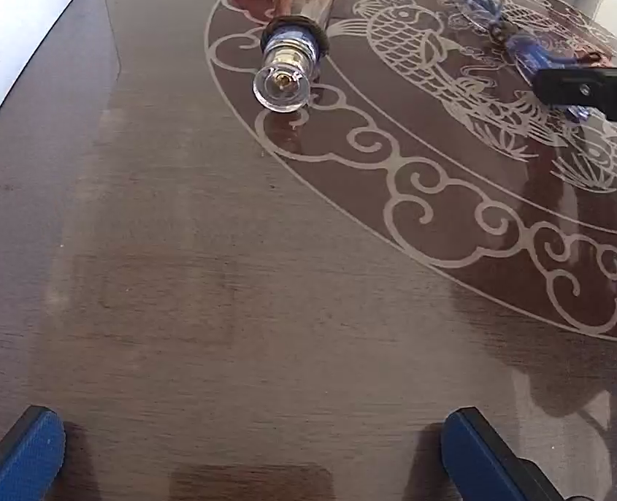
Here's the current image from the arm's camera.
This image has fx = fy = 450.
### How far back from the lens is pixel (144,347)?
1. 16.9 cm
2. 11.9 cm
2

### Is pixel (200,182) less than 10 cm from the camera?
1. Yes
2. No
2

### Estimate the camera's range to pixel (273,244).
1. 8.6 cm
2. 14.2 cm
2

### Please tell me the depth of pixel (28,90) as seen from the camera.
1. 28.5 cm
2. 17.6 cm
2

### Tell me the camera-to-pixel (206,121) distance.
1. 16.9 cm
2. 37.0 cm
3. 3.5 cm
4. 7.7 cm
1

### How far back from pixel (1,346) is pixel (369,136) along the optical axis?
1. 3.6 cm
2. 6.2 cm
2

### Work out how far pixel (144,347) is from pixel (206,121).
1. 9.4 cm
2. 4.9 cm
1

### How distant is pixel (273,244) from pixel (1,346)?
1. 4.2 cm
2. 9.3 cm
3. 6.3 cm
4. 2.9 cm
2

